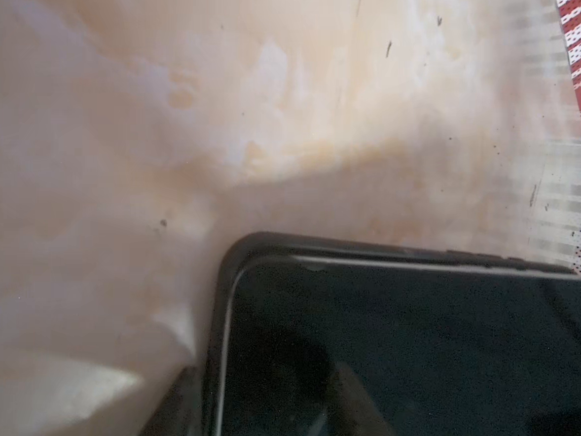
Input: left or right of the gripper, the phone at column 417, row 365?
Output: Right
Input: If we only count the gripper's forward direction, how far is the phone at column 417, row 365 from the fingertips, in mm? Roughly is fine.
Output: 10 mm
